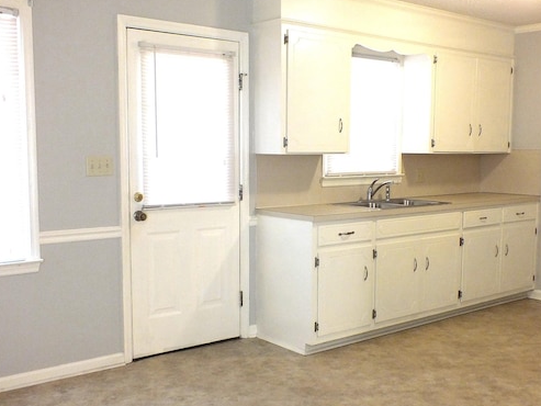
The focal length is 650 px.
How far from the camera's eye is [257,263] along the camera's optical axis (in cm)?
434

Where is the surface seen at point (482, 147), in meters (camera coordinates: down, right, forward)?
(-0.46, 1.75, 5.33)

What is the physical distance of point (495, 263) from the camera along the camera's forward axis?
510 cm

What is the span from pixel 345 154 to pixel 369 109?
1.56 feet

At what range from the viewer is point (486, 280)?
16.5ft

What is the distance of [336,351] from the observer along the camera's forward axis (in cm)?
407

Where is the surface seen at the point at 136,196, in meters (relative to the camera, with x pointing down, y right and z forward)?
(-0.03, -0.77, 3.80)

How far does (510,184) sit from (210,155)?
291cm

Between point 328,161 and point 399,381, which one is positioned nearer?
point 399,381

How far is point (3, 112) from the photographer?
11.0 feet

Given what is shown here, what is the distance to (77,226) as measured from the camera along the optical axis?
361 centimetres

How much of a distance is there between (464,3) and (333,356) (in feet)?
8.59

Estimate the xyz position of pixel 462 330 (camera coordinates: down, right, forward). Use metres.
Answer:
(0.89, 1.34, 4.51)

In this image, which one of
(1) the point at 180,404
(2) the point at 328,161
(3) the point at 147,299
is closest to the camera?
(1) the point at 180,404

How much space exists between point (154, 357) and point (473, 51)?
3354 mm

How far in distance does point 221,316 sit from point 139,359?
0.60 meters

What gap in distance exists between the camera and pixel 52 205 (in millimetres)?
3515

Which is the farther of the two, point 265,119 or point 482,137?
point 482,137

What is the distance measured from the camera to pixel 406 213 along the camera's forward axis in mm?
4395

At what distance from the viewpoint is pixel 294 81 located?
159 inches

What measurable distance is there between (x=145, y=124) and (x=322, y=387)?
5.92 ft

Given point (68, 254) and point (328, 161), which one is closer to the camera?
point (68, 254)

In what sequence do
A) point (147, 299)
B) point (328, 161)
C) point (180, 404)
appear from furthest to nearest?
point (328, 161), point (147, 299), point (180, 404)
